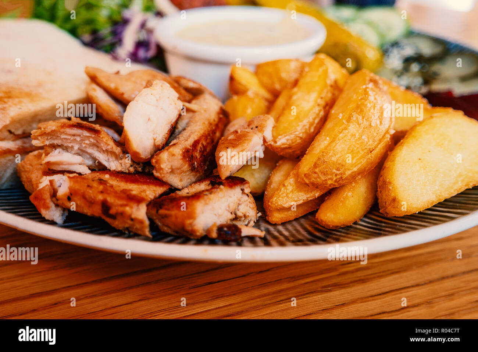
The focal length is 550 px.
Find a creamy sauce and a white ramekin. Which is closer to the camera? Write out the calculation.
Creamy sauce: at (245, 32), depth ≈ 27.1 cm
White ramekin: at (224, 56), depth ≈ 23.9 cm
Compare the depths: 23.9 < 27.1
Closer: white ramekin
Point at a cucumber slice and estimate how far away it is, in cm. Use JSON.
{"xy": [386, 22], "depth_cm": 34.3}
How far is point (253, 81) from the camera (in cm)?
21.4
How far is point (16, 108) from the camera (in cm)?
19.6
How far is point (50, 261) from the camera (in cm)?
18.2
